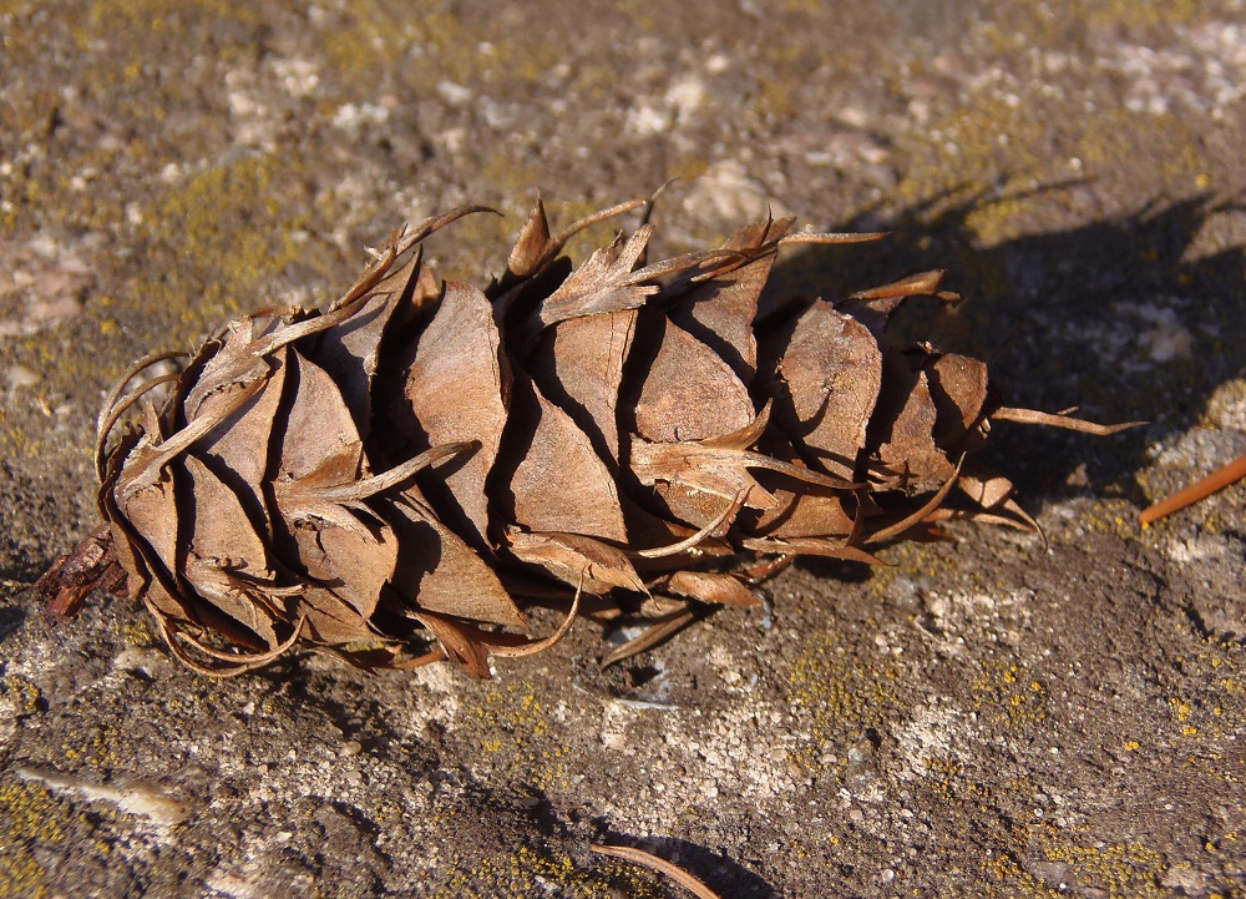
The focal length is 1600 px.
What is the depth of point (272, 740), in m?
0.113
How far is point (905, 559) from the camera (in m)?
0.126
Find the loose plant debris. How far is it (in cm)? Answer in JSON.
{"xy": [528, 454], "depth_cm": 10.6}
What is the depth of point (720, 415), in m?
0.105
